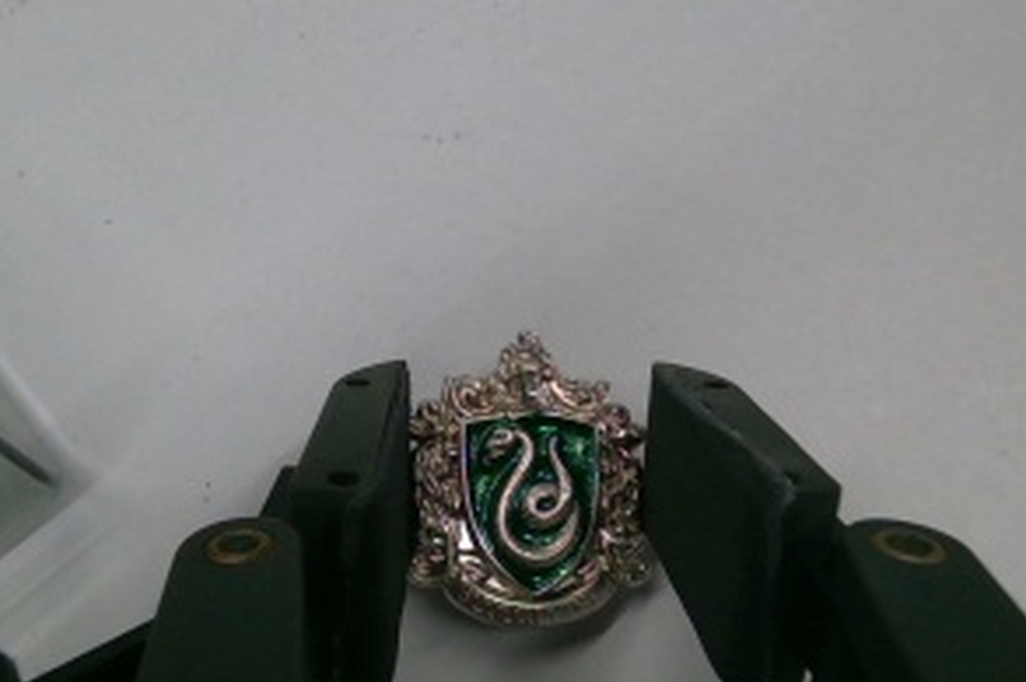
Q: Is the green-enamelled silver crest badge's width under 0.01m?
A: no
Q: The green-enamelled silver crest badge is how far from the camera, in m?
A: 0.092m
